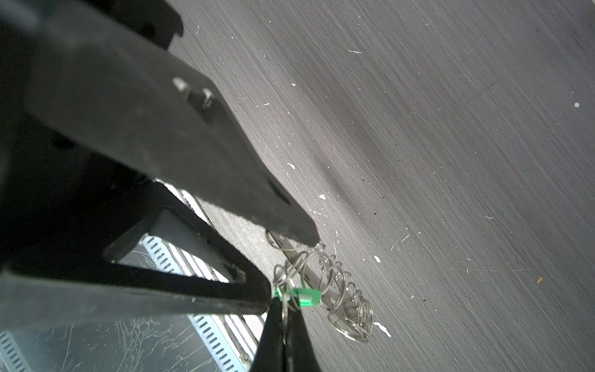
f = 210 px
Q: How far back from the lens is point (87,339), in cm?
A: 40.4 cm
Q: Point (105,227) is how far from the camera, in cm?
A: 7.7 cm
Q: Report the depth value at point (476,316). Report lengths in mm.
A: 345 mm
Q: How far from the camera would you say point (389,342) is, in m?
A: 0.358 m
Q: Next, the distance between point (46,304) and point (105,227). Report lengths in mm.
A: 25 mm
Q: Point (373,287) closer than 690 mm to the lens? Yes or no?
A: yes
